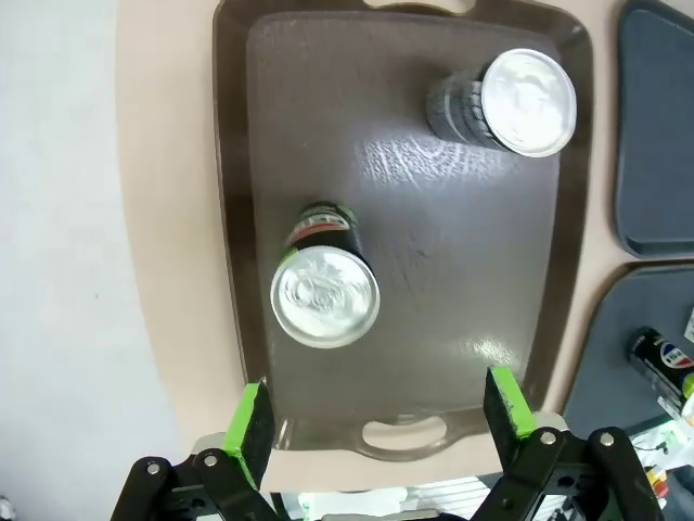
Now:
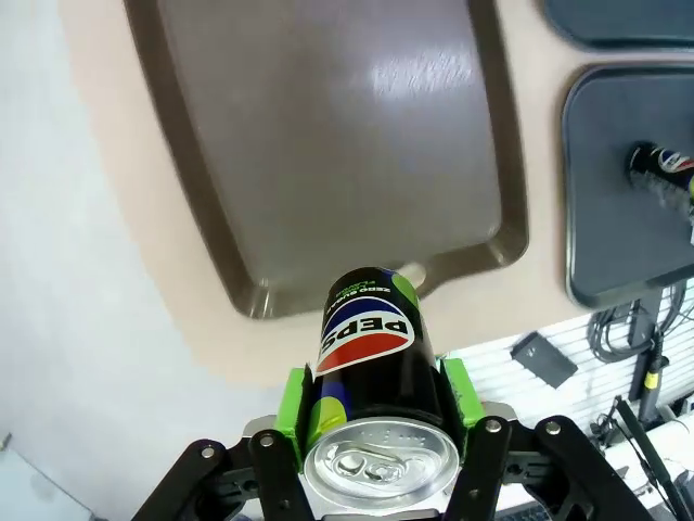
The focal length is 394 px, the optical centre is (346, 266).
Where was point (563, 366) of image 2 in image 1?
hidden
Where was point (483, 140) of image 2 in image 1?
[531, 318]
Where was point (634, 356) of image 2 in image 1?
hidden
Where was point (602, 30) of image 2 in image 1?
[652, 233]
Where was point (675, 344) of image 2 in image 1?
hidden
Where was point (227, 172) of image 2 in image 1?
hidden
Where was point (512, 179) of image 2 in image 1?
[544, 355]
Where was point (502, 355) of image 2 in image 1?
hidden
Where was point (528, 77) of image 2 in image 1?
[584, 268]
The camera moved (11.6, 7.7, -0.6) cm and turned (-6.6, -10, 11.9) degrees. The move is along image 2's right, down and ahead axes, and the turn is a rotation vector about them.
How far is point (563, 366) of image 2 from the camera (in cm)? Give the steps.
In image 1: hidden, so can't triangulate
Estimated depth ≈ 62.3 cm
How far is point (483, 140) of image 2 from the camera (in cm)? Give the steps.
In image 1: (531, 318)
Lens distortion: too large to triangulate
Estimated depth ≈ 31.4 cm
